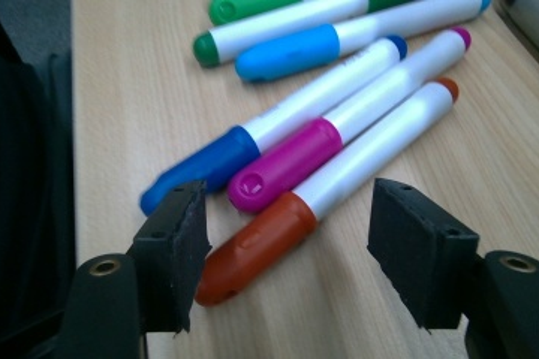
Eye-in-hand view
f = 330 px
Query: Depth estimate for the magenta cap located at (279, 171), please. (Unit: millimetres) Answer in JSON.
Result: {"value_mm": 118}
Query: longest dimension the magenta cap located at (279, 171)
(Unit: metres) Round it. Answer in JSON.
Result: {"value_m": 0.05}
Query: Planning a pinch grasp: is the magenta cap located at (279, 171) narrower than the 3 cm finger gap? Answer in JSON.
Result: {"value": true}
